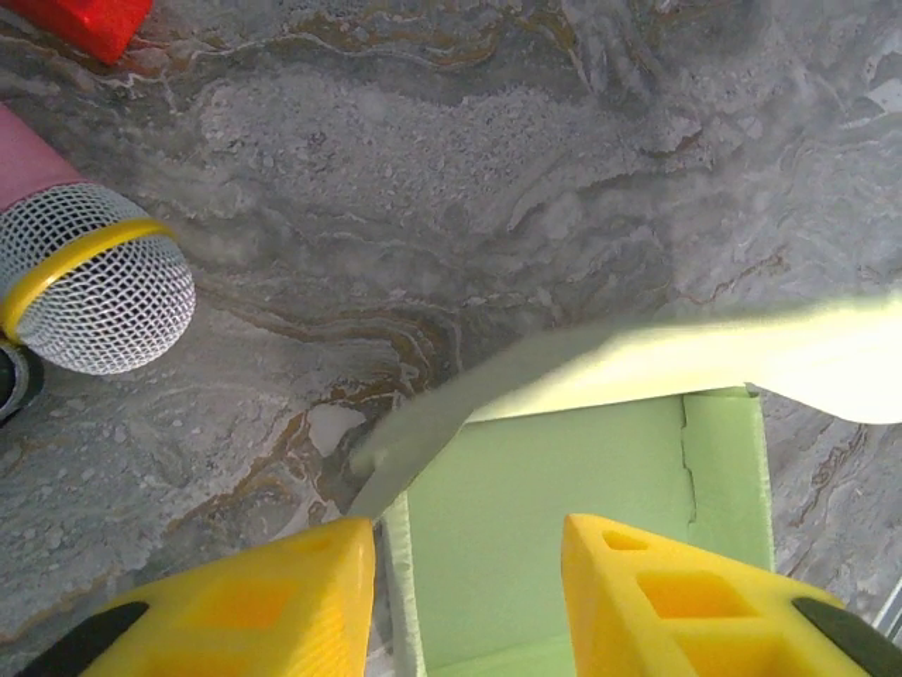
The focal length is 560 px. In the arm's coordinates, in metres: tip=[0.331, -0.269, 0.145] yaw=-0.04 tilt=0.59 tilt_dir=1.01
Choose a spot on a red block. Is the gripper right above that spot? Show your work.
Red block: pixel (99, 27)
Where the gripper would land: (361, 448)
Offset right in the picture: about -0.087 m
Offset up in the picture: about 0.137 m
Picture right, in the arm's axes = (cos(yaw), sin(yaw)) = (cos(-0.04), sin(-0.04)) = (0.999, -0.040)
Picture up, in the arm's axes = (-sin(yaw), cos(yaw)) = (0.040, 0.999)
Move = offset right * picture right + offset up * picture up = -0.087 * (0.999, -0.040) + 0.137 * (0.040, 0.999) = (-0.081, 0.140) m
Goal = tip + move = (0.331, -0.269) + (-0.081, 0.140) = (0.250, -0.129) m
Length of the move = sqrt((-0.081)^2 + 0.140^2) = 0.162 m
Lined up (within 0.02 m)? 0.162 >= 0.02, so no
